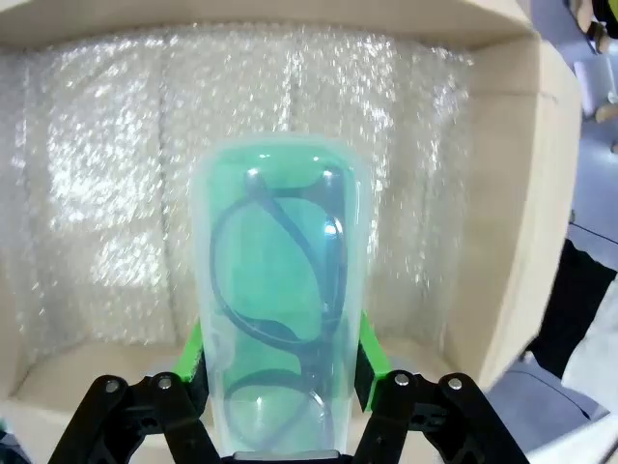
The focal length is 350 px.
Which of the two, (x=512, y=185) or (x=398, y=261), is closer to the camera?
(x=512, y=185)

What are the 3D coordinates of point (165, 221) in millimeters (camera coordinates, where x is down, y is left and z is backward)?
(-12, 103, -235)

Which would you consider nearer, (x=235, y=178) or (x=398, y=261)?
(x=235, y=178)

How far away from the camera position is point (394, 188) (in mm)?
247

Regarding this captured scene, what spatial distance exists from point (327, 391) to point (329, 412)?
10 millimetres

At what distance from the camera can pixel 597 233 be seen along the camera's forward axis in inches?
57.63

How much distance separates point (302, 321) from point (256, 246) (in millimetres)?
29

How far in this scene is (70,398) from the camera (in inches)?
7.61

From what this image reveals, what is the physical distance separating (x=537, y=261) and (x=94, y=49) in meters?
0.341

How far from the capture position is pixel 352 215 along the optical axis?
0.108 metres

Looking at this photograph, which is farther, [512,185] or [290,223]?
[512,185]

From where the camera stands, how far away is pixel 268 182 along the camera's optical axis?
0.338 feet

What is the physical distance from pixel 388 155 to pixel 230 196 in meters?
0.165

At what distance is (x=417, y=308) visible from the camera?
10.50 inches

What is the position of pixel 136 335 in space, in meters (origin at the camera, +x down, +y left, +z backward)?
(0.081, 0.143, -0.256)

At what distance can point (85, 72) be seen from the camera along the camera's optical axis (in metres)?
0.192

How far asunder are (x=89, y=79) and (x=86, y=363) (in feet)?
0.712

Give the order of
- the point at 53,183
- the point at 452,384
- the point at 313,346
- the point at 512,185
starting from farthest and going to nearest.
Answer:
the point at 53,183, the point at 512,185, the point at 313,346, the point at 452,384

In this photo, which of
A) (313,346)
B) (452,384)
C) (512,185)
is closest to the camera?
(452,384)

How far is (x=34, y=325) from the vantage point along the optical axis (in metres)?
0.217

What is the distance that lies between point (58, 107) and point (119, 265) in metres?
0.130

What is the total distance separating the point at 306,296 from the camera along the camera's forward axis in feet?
0.363

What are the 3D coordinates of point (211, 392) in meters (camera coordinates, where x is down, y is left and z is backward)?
(0.058, 0.036, -0.118)
